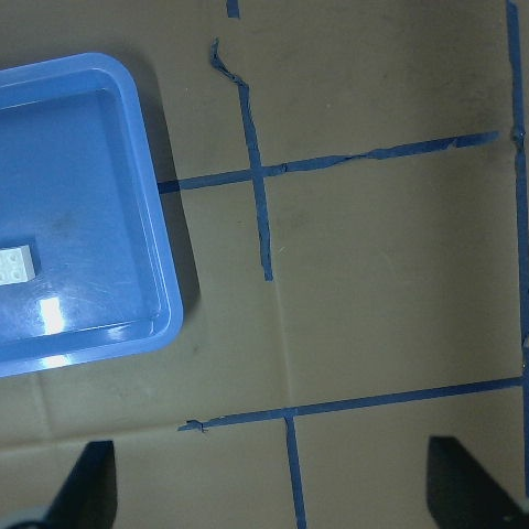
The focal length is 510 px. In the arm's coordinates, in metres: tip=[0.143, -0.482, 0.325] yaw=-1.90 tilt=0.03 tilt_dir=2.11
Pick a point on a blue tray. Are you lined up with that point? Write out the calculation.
Blue tray: at (25, 154)
Spot straight below the gripper: (250, 278)
Gap right in the image: about -0.205 m
Gap up in the image: about 0.120 m
Image right, in the arm's axes = (cos(yaw), sin(yaw)) = (cos(-1.90), sin(-1.90)) = (-0.323, -0.946)
Image up, in the arm's axes = (-sin(yaw), cos(yaw)) = (0.946, -0.323)
Move = gap right * image right + gap up * image up = -0.205 * (-0.323, -0.946) + 0.120 * (0.946, -0.323) = (0.180, 0.155) m
New position = tip + move = (0.143, -0.482) + (0.180, 0.155) = (0.323, -0.327) m
Distance to move = sqrt(0.180^2 + 0.155^2) = 0.238 m
Lined up (within 0.02 m)? 0.238 >= 0.02, so no
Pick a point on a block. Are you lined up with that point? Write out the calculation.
Block: at (11, 263)
Spot straight below the gripper: (250, 278)
Gap right in the image: about -0.219 m
Gap up in the image: about 0.020 m
Image right, in the arm's axes = (cos(yaw), sin(yaw)) = (cos(-1.90), sin(-1.90)) = (-0.323, -0.946)
Image up, in the arm's axes = (-sin(yaw), cos(yaw)) = (0.946, -0.323)
Move = gap right * image right + gap up * image up = -0.219 * (-0.323, -0.946) + 0.020 * (0.946, -0.323) = (0.090, 0.201) m
New position = tip + move = (0.143, -0.482) + (0.090, 0.201) = (0.233, -0.281) m
Distance to move = sqrt(0.090^2 + 0.201^2) = 0.220 m
Lined up (within 0.02 m)? 0.220 >= 0.02, so no
